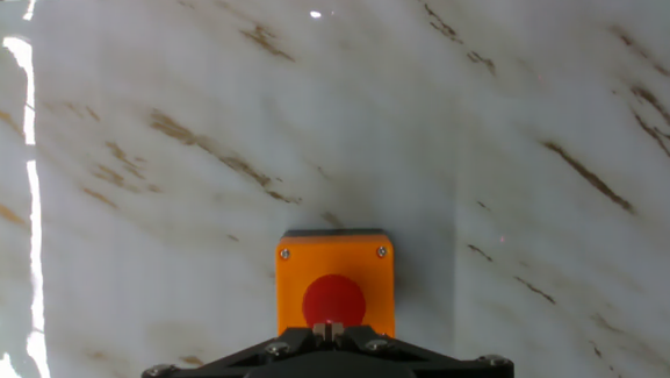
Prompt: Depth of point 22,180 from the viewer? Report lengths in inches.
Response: Estimated at 15.4 inches.

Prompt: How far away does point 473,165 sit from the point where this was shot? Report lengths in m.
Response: Somewhere near 0.391 meters.

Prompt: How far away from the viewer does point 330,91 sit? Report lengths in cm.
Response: Depth: 38.6 centimeters.

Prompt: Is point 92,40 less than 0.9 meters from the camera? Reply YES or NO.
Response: YES.

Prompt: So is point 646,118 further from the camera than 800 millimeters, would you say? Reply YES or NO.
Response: NO.

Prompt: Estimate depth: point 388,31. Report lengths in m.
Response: Roughly 0.383 meters from the viewpoint.

